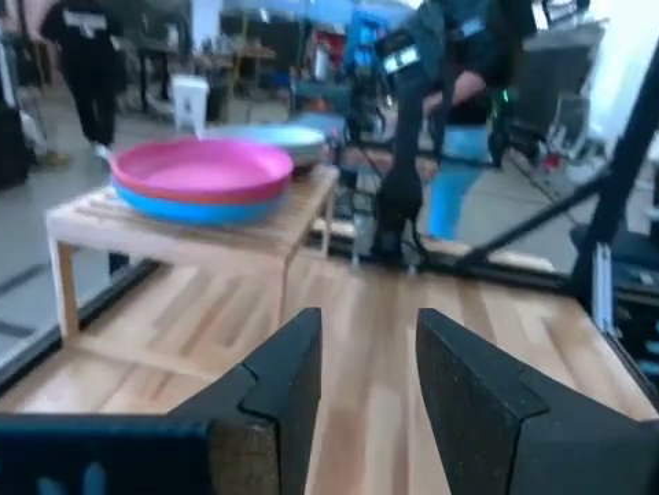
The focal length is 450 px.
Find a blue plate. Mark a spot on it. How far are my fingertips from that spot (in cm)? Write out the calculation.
Where the fingertips would meet: at (376, 329), depth ≈ 11.0 cm
Blue plate: at (209, 215), depth ≈ 43.9 cm
Forward = object depth − fingertip depth = 43.9 − 11.0 = 32.9 cm
Right of the fingertips ≈ -13.4 cm
Down from the fingertips ≈ -5.5 cm
Distance = √(forward² + right² + down²) = √(32.9² + (-13.4)² + (-5.5)²) = 35.9 cm
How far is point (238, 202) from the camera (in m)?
0.442
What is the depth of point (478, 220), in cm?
329.6
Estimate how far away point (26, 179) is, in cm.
332.9
